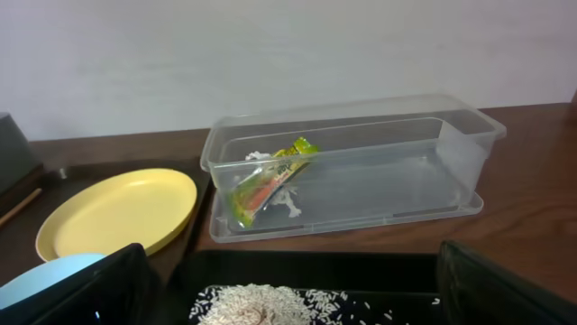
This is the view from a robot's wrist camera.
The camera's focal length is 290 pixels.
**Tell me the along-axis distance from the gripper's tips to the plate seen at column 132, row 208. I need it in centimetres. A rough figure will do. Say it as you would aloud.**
Twenty-six centimetres.

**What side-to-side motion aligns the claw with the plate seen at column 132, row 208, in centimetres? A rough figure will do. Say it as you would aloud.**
Left: twenty-one centimetres.

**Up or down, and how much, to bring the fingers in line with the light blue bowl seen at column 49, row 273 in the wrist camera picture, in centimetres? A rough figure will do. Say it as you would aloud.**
Down: thirteen centimetres.

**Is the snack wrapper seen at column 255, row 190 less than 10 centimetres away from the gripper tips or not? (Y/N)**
N.

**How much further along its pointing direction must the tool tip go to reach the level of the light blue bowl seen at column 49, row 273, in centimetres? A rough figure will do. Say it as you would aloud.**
Twelve centimetres.

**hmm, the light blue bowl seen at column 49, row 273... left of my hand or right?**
Left.

